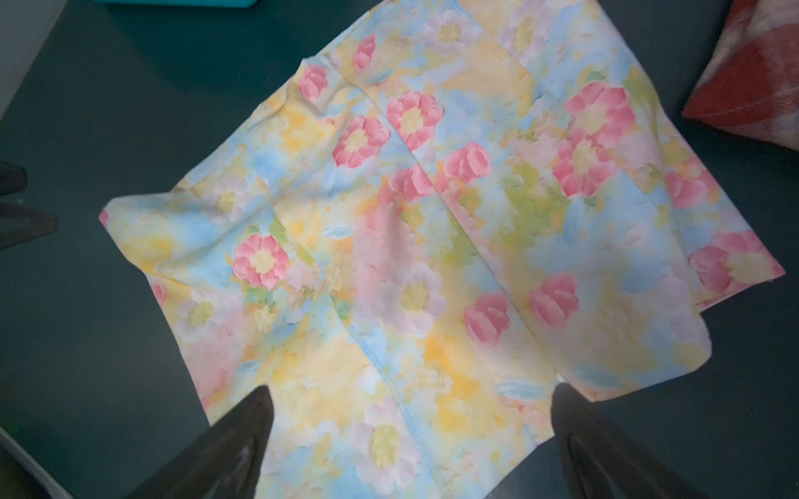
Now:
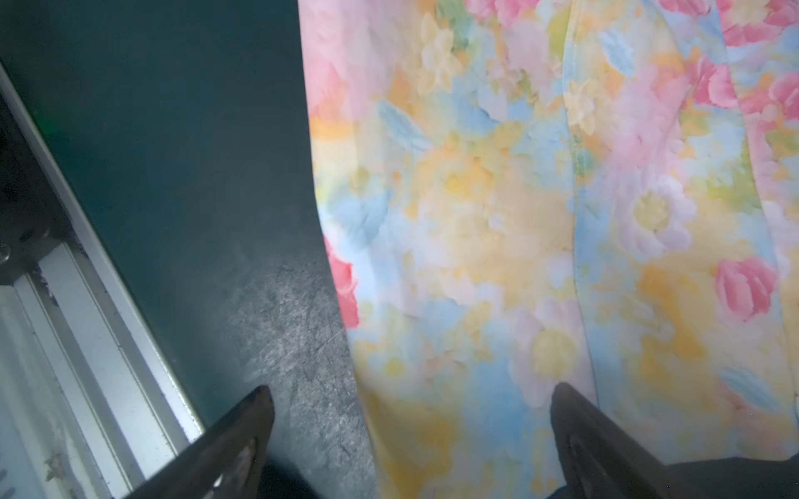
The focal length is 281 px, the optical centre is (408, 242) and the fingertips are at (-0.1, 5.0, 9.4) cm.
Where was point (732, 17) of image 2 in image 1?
[405, 130]
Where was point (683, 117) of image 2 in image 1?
[407, 216]
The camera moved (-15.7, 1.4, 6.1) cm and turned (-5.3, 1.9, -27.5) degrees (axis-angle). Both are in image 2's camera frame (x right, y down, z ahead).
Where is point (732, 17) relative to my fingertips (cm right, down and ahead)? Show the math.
Same point in image 1: (405, 130)
Lens distortion: small
Corrected for the turn = (405, 130) rotated by (5.3, -1.9, 27.5) degrees = (456, 110)
Parallax in x = 456 - 732 = -276 px
Pixels from centre = 456 - 408 = 48 px
Depth = (focal length × move right - pixels from centre × move ahead) / parallax = (281 × (-15.7) - 48 × 6.1) / (-276) = (-4411.7 - 292.8) / (-276) = -4704.5 / (-276) = 17.0 cm
Right of the camera ≈ 19.7 cm
Down from the camera ≈ -12.9 cm
Offset = (right, down, depth) - fingertips = (19.7, -12.9, 17.0) - (-0.1, 5.0, 9.4) = (19.8, -17.9, 7.6) cm
Is that point where the fingertips would close? no
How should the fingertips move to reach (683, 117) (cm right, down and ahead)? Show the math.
Same point in image 1: (407, 216)
Lens distortion: small
Corrected for the turn = (407, 216) rotated by (5.3, -1.9, 27.5) degrees = (416, 191)
Parallax in x = 416 - 683 = -267 px
Pixels from centre = 416 - 408 = 8 px
Depth = (focal length × move right - pixels from centre × move ahead) / parallax = (281 × (-15.7) - 8 × 6.1) / (-267) = (-4411.7 - 48.8) / (-267) = -4460.5 / (-267) = 16.7 cm
Right of the camera ≈ 16.4 cm
Down from the camera ≈ -7.0 cm
Offset = (right, down, depth) - fingertips = (16.4, -7.0, 16.7) - (-0.1, 5.0, 9.4) = (16.5, -12.0, 7.3) cm
Is that point where the fingertips would close? no
